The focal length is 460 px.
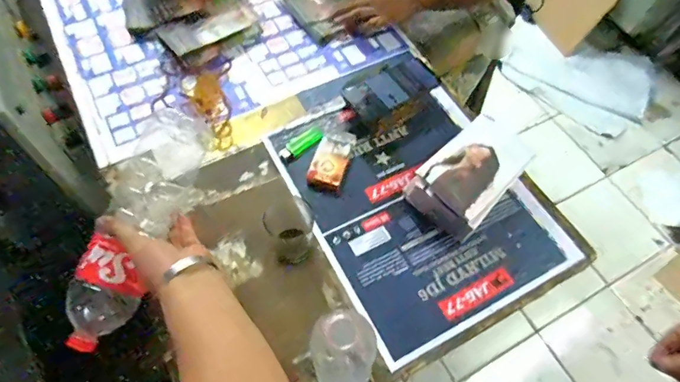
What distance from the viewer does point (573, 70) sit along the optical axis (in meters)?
1.755

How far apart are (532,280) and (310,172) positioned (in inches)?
14.26

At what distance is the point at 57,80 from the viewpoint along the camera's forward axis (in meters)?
0.830

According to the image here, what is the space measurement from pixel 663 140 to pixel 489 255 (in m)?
1.303

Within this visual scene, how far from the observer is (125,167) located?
0.700m

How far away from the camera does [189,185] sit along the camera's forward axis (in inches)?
27.07

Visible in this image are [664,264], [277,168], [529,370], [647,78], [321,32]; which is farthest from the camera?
[647,78]

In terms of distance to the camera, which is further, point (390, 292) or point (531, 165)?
point (531, 165)

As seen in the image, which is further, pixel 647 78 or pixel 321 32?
pixel 647 78

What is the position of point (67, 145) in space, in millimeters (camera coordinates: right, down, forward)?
(-463, -78, 773)

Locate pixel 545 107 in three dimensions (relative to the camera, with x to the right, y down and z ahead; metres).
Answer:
(0.745, -0.301, 1.651)

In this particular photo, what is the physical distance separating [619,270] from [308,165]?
114.9 cm

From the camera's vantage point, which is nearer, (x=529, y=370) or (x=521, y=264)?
(x=521, y=264)

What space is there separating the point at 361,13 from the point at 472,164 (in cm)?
37.3

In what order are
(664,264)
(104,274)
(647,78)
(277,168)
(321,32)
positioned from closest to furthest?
(104,274) < (277,168) < (321,32) < (664,264) < (647,78)

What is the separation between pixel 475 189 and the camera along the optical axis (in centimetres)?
65.8

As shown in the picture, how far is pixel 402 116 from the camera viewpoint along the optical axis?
751 mm

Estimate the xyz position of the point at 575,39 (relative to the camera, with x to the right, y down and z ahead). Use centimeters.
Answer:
(98.6, -63.6, 190.9)

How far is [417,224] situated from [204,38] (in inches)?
18.89

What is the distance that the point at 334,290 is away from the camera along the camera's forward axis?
63.6cm

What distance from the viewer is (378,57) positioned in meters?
0.853

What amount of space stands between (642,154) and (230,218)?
4.853 feet

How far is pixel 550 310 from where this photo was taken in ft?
4.313
